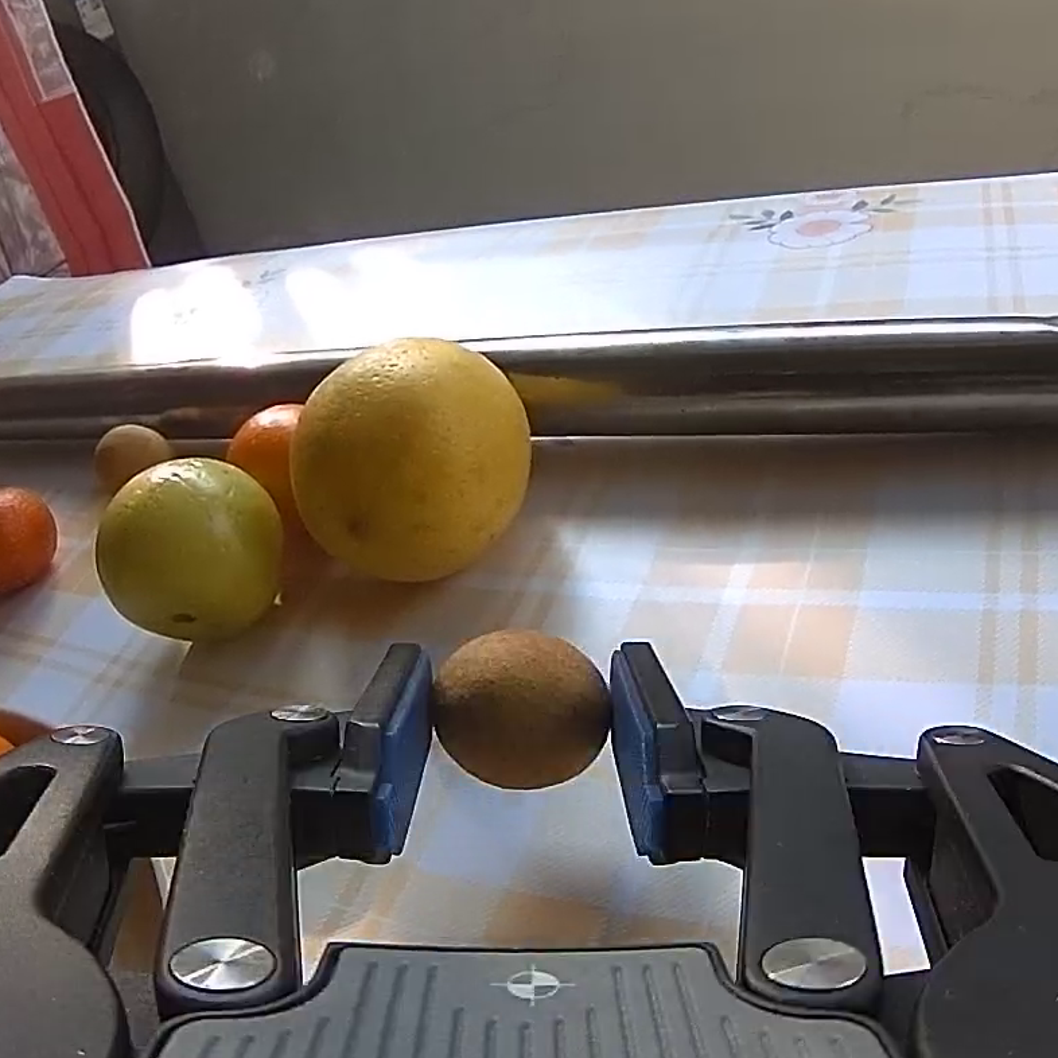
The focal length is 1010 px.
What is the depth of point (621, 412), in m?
0.259
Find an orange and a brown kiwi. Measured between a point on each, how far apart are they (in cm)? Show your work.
Orange: pixel (2, 536), depth ~ 28.1 cm
Brown kiwi: pixel (517, 700), depth ~ 13.1 cm
Offset in the image plane ~ 16.0 cm
Depth offset = 28.1 - 13.1 = 15.0 cm
Distance = sqrt(offset in the image plane**2 + depth offset**2) = sqrt(16.0**2 + 15.0**2) = 21.9 cm
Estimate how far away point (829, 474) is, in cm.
23.4
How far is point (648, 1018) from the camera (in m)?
0.053
